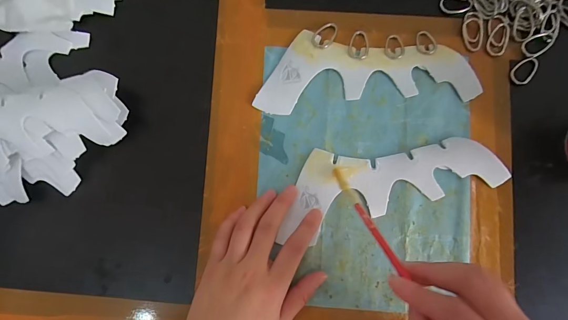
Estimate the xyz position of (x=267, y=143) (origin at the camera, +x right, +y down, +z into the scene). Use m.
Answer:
(-0.016, -0.016, 0.307)

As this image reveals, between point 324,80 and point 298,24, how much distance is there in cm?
6.9

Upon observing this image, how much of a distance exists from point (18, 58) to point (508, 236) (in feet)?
1.678

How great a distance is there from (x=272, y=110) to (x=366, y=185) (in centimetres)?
11.8

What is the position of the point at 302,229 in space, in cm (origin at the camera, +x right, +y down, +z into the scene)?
(1.7, 6.2, 27.4)

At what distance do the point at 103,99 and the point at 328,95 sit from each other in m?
0.211

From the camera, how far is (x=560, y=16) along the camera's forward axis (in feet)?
1.049

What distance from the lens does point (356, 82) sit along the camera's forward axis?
1.024 ft

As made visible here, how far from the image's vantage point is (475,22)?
1.041ft

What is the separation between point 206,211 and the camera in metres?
0.297

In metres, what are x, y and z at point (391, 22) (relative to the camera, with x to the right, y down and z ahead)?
(0.112, -0.145, 0.325)

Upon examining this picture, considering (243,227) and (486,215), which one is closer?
(243,227)

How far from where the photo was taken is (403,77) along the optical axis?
0.312 meters

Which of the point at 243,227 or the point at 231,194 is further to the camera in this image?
the point at 231,194

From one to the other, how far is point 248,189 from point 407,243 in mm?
160

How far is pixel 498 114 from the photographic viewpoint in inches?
12.26

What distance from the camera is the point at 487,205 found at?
0.298 m

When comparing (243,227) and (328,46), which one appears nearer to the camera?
(243,227)

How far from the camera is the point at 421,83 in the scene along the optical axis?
1.024 feet

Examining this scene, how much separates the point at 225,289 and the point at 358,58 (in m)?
0.251

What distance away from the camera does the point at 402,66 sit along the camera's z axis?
31.3cm
